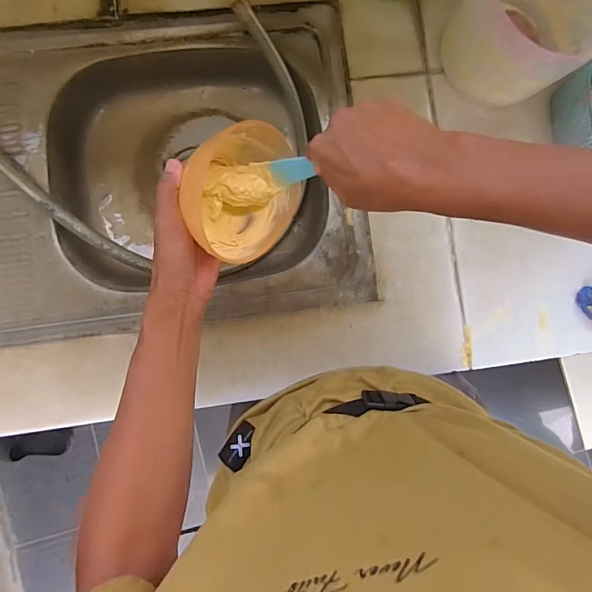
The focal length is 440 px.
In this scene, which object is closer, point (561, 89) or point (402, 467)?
point (402, 467)

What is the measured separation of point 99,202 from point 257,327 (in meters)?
0.31

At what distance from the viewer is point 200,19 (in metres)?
0.52

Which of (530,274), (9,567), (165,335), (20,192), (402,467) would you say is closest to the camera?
(402,467)

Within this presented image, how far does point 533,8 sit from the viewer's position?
527mm

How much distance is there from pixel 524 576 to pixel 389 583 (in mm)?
59

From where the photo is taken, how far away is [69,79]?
52.5cm

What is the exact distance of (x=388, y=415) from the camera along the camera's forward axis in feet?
1.36

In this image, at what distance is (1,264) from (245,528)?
17.38 inches

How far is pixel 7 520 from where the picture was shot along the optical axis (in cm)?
133.9

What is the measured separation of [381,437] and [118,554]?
22.1 cm

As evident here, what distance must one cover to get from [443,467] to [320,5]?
54.6 cm

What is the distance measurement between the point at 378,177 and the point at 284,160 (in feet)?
0.46

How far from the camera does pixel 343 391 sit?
46.2 cm

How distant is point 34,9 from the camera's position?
1.650 feet

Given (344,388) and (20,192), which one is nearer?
(344,388)

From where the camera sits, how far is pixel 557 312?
0.58 metres

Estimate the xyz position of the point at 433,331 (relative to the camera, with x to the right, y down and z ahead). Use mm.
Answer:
(177, 40, 571)

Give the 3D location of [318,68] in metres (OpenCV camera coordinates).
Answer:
(0.031, -0.304, 0.544)

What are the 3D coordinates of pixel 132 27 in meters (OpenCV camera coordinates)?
(-0.210, -0.347, 0.518)

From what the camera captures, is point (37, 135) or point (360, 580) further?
point (37, 135)

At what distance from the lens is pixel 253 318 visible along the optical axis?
0.56 metres

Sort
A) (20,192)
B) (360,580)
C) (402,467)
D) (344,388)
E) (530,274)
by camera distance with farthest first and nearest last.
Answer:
(530,274), (20,192), (344,388), (402,467), (360,580)
